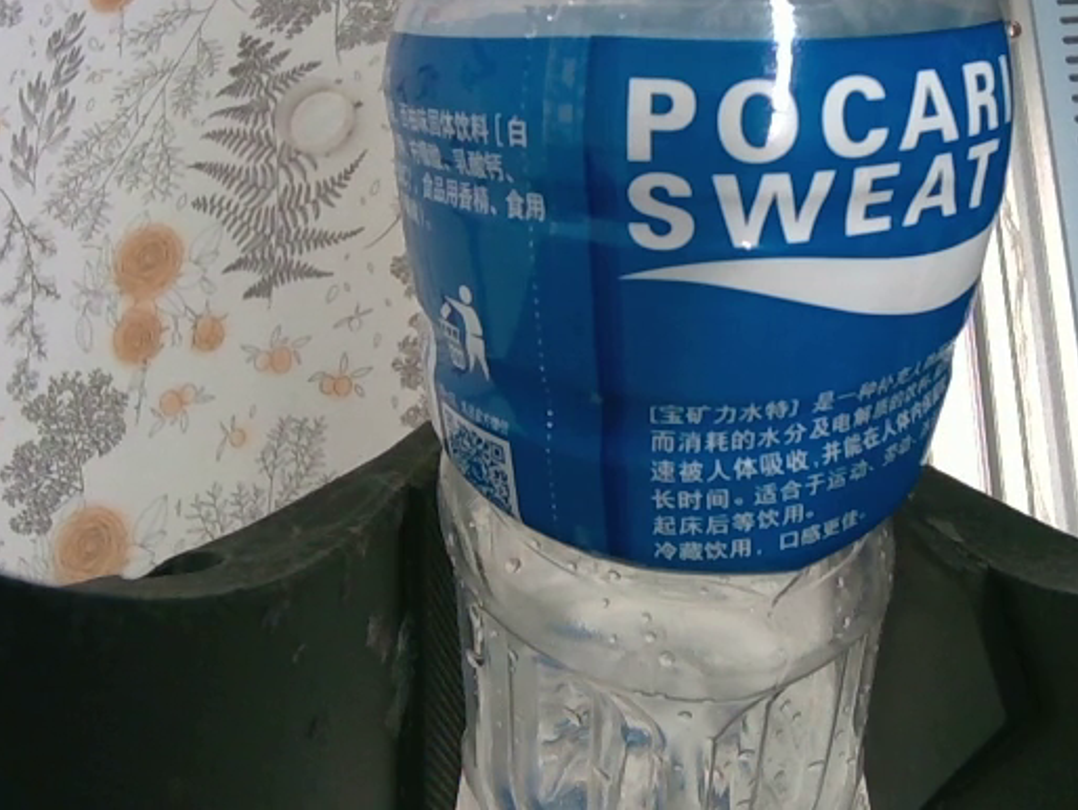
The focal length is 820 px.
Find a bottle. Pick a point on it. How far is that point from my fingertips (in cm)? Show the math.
Where the fingertips would meet: pixel (657, 412), depth ≈ 14.9 cm
Bottle: pixel (697, 84), depth ≈ 5.9 cm
Ahead = object depth - fingertip depth = 5.9 - 14.9 = -9.0 cm
Right of the fingertips ≈ 0.2 cm
Down from the fingertips ≈ -3.5 cm
Distance = sqrt(ahead^2 + right^2 + down^2) = sqrt((-9.0)^2 + 0.2^2 + (-3.5)^2) = 9.7 cm
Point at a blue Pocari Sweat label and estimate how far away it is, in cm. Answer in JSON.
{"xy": [697, 254], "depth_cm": 6.3}
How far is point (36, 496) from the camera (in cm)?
40.8
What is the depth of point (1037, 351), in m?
0.372
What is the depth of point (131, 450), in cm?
40.9
